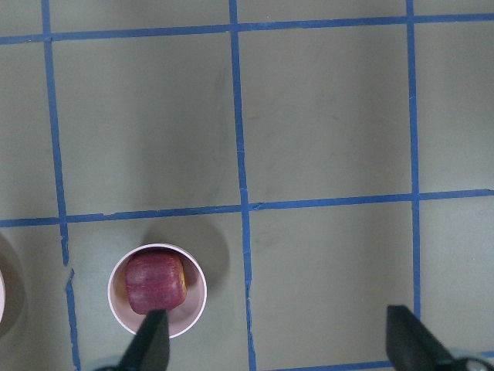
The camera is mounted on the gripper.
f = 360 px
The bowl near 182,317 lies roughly 0.343 meters from the fingertips.
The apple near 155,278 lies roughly 0.316 meters from the fingertips.
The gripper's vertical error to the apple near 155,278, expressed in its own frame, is 0.085 meters down.
